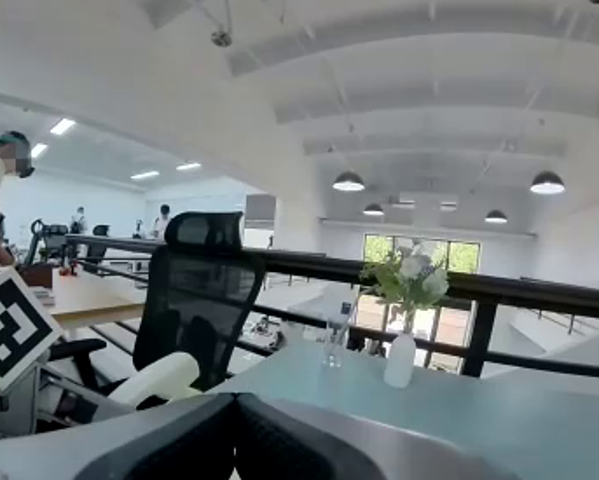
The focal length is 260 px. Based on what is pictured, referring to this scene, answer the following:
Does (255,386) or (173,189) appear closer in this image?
(255,386)

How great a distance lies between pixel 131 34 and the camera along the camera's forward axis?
2357 mm

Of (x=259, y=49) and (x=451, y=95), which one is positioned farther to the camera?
(x=451, y=95)

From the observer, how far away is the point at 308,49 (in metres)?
3.250

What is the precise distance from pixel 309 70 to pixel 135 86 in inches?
98.89

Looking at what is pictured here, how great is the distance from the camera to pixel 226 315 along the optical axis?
0.816m

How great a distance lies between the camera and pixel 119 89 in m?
2.472

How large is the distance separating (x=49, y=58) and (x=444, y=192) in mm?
7514

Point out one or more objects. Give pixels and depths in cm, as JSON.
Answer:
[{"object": "handset", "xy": [149, 381], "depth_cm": 21.3}]

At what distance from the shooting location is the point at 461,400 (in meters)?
0.504

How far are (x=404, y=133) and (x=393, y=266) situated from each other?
5288 mm

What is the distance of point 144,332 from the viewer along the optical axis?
2.860 ft

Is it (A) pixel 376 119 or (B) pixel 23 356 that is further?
(A) pixel 376 119

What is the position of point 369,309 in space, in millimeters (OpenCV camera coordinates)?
(2077, 1991, 7640)

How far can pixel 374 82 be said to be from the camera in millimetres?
4044

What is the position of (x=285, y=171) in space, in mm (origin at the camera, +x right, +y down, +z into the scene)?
(-271, -1457, 5639)

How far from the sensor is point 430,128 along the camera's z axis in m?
4.725

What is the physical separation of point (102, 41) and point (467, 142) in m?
5.864
